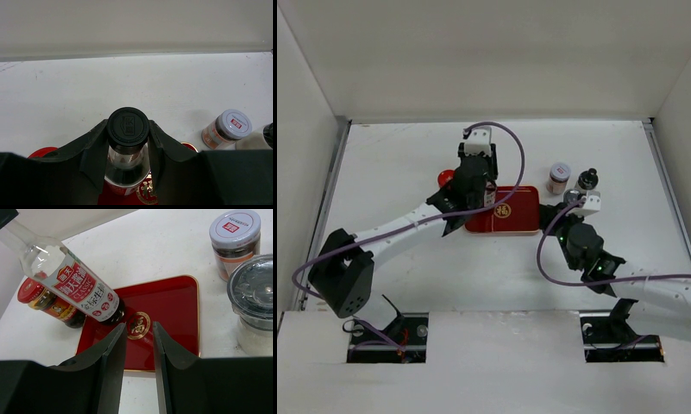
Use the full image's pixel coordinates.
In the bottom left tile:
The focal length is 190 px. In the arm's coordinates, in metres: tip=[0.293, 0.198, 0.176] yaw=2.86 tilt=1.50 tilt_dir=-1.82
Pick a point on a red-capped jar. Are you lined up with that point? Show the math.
Red-capped jar: at (40, 298)
Where the gripper would land if it went straight down: (194, 372)
Offset right in the image ~ -0.221 m
Offset up in the image ~ 0.128 m
Image right, in the arm's axes = (cos(yaw), sin(yaw)) = (cos(2.86), sin(2.86)) = (-0.961, 0.278)
Image up, in the arm's axes = (-sin(yaw), cos(yaw)) = (-0.278, -0.961)
Move = offset right * image right + offset up * image up = -0.221 * (-0.961, 0.278) + 0.128 * (-0.278, -0.961) = (0.177, -0.184) m
New position = tip + move = (0.293, 0.198) + (0.177, -0.184) = (0.470, 0.014) m
Distance to move = sqrt(0.177**2 + (-0.184)**2) = 0.255 m
Lined up (within 0.02 m)? 0.255 >= 0.02, so no
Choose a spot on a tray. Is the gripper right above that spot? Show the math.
Tray: at (178, 305)
Where the gripper would land if it went straight down: (194, 372)
Offset right in the image ~ -0.008 m
Offset up in the image ~ 0.115 m
Image right, in the arm's axes = (cos(yaw), sin(yaw)) = (cos(2.86), sin(2.86)) = (-0.961, 0.278)
Image up, in the arm's axes = (-sin(yaw), cos(yaw)) = (-0.278, -0.961)
Move = offset right * image right + offset up * image up = -0.008 * (-0.961, 0.278) + 0.115 * (-0.278, -0.961) = (-0.024, -0.113) m
New position = tip + move = (0.293, 0.198) + (-0.024, -0.113) = (0.269, 0.085) m
Distance to move = sqrt((-0.024)**2 + (-0.113)**2) = 0.116 m
Lined up (within 0.02 m)? 0.116 >= 0.02, so no
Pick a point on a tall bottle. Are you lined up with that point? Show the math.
Tall bottle: at (74, 284)
Where the gripper would land if it went straight down: (194, 372)
Offset right in the image ~ -0.126 m
Offset up in the image ~ 0.114 m
Image right, in the arm's axes = (cos(yaw), sin(yaw)) = (cos(2.86), sin(2.86)) = (-0.961, 0.278)
Image up, in the arm's axes = (-sin(yaw), cos(yaw)) = (-0.278, -0.961)
Move = offset right * image right + offset up * image up = -0.126 * (-0.961, 0.278) + 0.114 * (-0.278, -0.961) = (0.089, -0.145) m
New position = tip + move = (0.293, 0.198) + (0.089, -0.145) = (0.382, 0.053) m
Distance to move = sqrt(0.089**2 + (-0.145)**2) = 0.170 m
Lined up (within 0.02 m)? 0.170 >= 0.02, so no
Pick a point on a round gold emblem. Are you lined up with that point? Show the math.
Round gold emblem: at (136, 324)
Where the gripper would land if it went straight down: (194, 372)
Offset right in the image ~ -0.091 m
Offset up in the image ~ 0.099 m
Image right, in the arm's axes = (cos(yaw), sin(yaw)) = (cos(2.86), sin(2.86)) = (-0.961, 0.278)
Image up, in the arm's axes = (-sin(yaw), cos(yaw)) = (-0.278, -0.961)
Move = offset right * image right + offset up * image up = -0.091 * (-0.961, 0.278) + 0.099 * (-0.278, -0.961) = (0.060, -0.120) m
New position = tip + move = (0.293, 0.198) + (0.060, -0.120) = (0.353, 0.078) m
Distance to move = sqrt(0.060**2 + (-0.120)**2) = 0.134 m
Lined up (within 0.02 m)? 0.134 >= 0.02, so no
